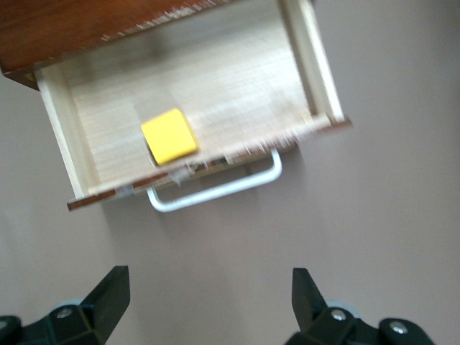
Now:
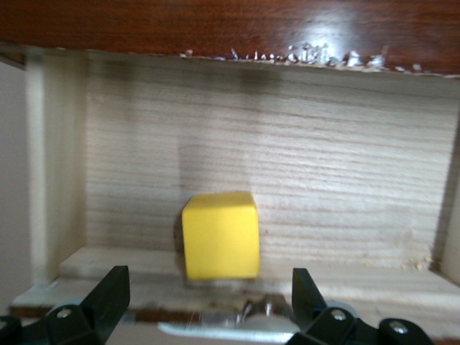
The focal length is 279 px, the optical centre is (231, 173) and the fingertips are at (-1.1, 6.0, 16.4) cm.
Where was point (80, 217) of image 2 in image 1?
[93, 169]
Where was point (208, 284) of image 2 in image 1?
[171, 165]
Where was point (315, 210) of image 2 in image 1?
[227, 111]
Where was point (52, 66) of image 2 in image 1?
[50, 81]
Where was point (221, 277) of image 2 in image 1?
[175, 156]
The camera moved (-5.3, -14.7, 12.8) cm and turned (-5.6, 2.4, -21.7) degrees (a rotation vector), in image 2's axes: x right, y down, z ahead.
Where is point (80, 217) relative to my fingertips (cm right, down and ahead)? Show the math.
In image 1: (93, 169)
Lens distortion: small
Corrected for the turn = (93, 169) rotated by (5.6, -2.4, 21.7) degrees = (93, 87)
Shift in y = 87 - 217 = -130 px
Pixels from centre = 87 - 173 = -86 px
Depth = (focal length * move down - pixels from centre * move ahead) / shift = (279 * (-14.7) - (-86) * 12.8) / (-130) = (-4101.3 - (-1100.8)) / (-130) = -3000.5 / (-130) = 23.1 cm
Right of the camera ~ -12.7 cm
Down from the camera ~ 3.7 cm
Offset = (right, down, depth) - fingertips = (-12.7, 3.7, 23.1) - (-1.1, 6.0, 16.4) = (-11.6, -2.3, 6.7) cm
Between the fingers? no
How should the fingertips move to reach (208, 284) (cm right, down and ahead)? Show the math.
In image 1: (171, 165)
Lens distortion: small
Corrected for the turn = (171, 165) rotated by (5.6, -2.4, 21.7) degrees = (171, 114)
Shift in y = 114 - 284 = -170 px
Pixels from centre = 114 - 173 = -59 px
Depth = (focal length * move down - pixels from centre * move ahead) / shift = (279 * (-14.7) - (-59) * 12.8) / (-170) = (-4101.3 - (-755.2)) / (-170) = -3346.1 / (-170) = 19.7 cm
Right of the camera = (x - centre x) * depth / focal length = (208 - 231) * 19.7 / 279 = -1.6 cm
Down from the camera = (y - centre y) * depth / focal length = (284 - 173) * 19.7 / 279 = 7.8 cm
Offset = (right, down, depth) - fingertips = (-1.6, 7.8, 19.7) - (-1.1, 6.0, 16.4) = (-0.5, 1.8, 3.3) cm
Between the fingers? no
